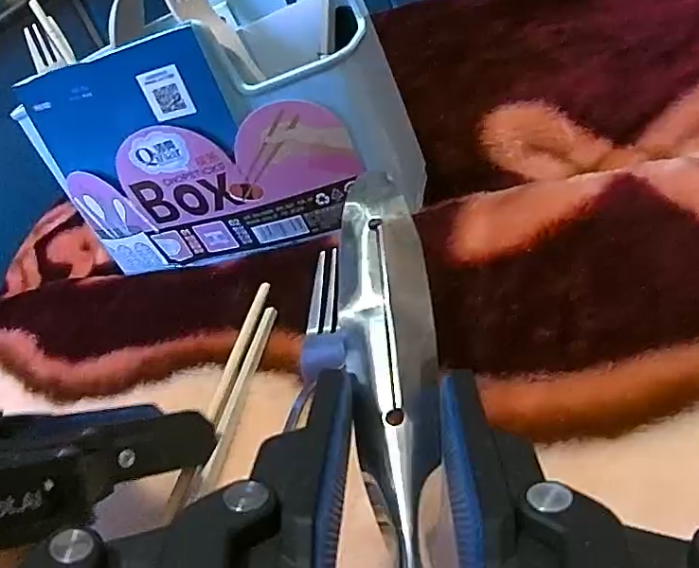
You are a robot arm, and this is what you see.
<question>Between point [8, 37] and the steel knife at [391, 304], how far is it?</question>
<answer>About 682 millimetres</answer>
<question>Order the steel knife at [391, 304] and point [350, 35] by distance to the camera: which is closest?</question>
<answer>The steel knife at [391, 304]</answer>
<question>What is the depth value of point [373, 461]?</question>
<answer>About 115 millimetres</answer>
<question>does point [413, 426] exceed 180 millimetres in distance from the camera</question>
<answer>No</answer>
<question>Quick one: point [8, 37] or point [627, 89], which is farther out from the camera?</question>
<answer>Point [8, 37]</answer>
<question>what depth is point [53, 103] at</question>
<answer>About 241 millimetres</answer>
<question>Find the distance between point [53, 103] and point [627, 89].</question>
<answer>About 279 millimetres</answer>
<question>How far does point [157, 488] lie from the point of view of this shot?</question>
<answer>About 190 millimetres</answer>
